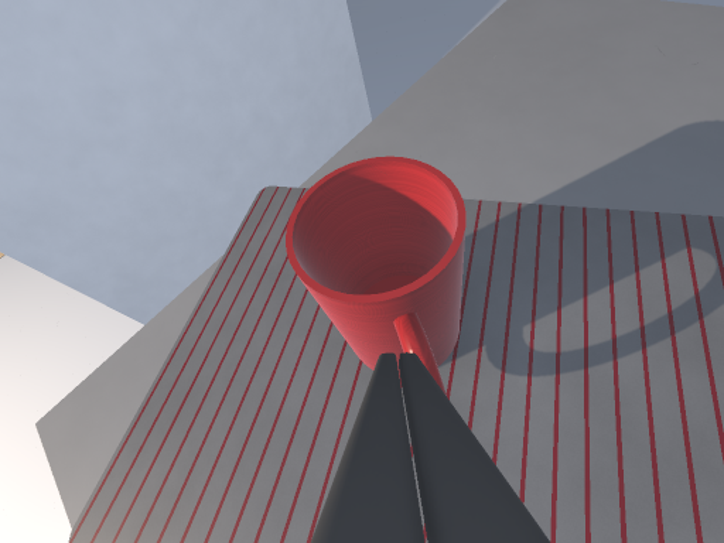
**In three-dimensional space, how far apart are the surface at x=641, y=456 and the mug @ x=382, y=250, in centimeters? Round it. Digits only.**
16

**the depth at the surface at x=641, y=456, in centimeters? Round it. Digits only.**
16

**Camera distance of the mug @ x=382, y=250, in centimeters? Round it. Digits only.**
21

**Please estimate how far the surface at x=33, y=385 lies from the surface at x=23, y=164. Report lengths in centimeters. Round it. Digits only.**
114

